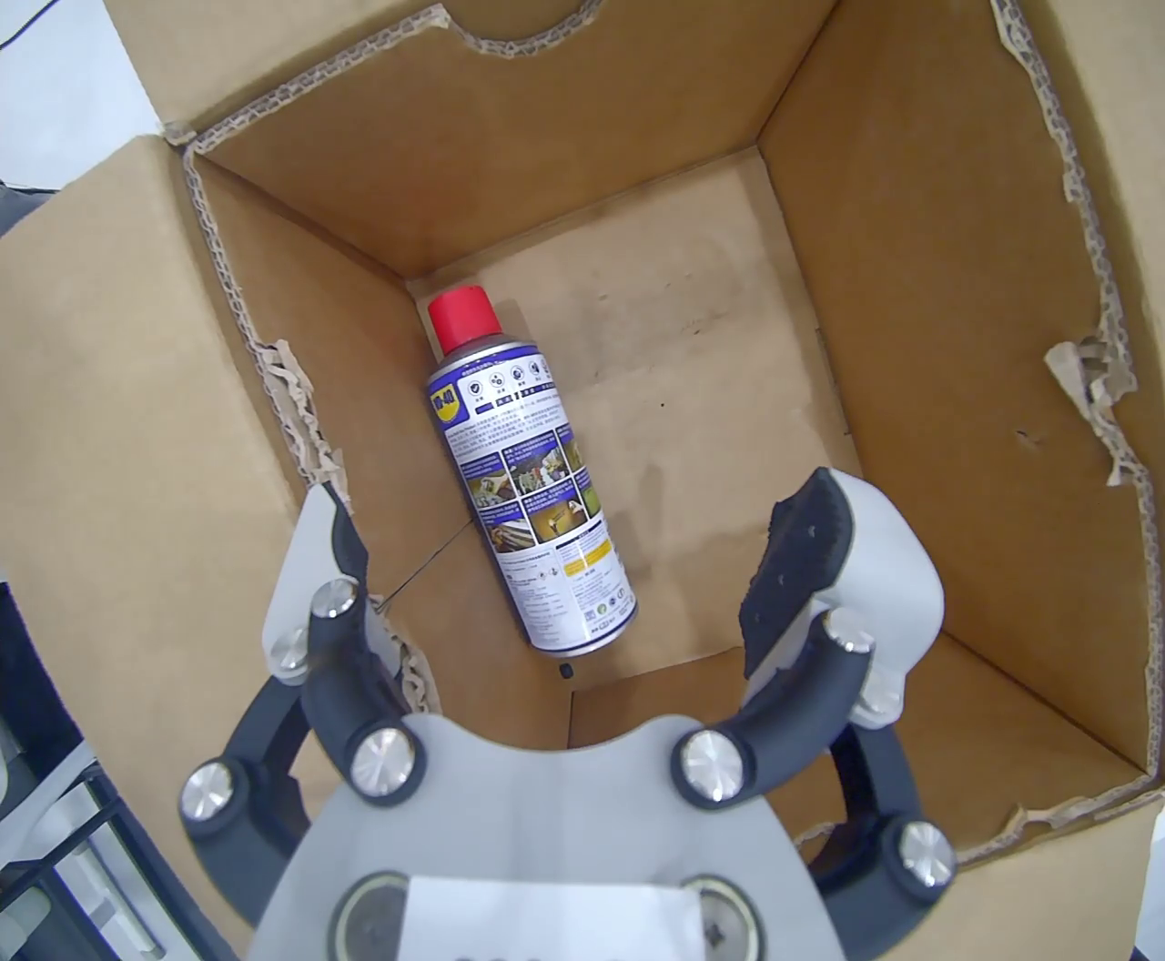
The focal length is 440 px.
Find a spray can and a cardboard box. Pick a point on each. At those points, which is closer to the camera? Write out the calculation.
Spray can: pixel (527, 492), depth ≈ 20.6 cm
Cardboard box: pixel (921, 271), depth ≈ 15.7 cm
Comparison: 15.7 < 20.6
Answer: cardboard box
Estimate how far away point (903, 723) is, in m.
0.185
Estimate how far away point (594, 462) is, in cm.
26.6
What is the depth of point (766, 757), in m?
0.058
